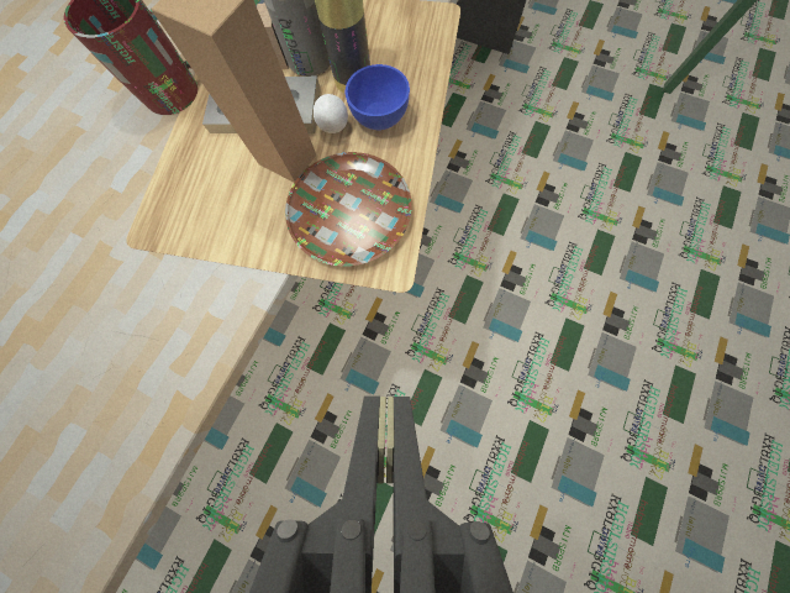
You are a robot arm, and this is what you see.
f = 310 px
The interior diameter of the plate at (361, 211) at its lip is 16.1 cm.
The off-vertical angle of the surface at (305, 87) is 89 degrees.
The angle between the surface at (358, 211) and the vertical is 90 degrees.
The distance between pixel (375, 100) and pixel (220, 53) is 25.0 cm.
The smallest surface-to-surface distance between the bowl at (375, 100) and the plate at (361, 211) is 3.7 cm.
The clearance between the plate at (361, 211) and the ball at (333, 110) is 3.4 cm.
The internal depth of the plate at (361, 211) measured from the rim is 0.9 cm.
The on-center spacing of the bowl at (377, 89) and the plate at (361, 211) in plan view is 16.1 cm.
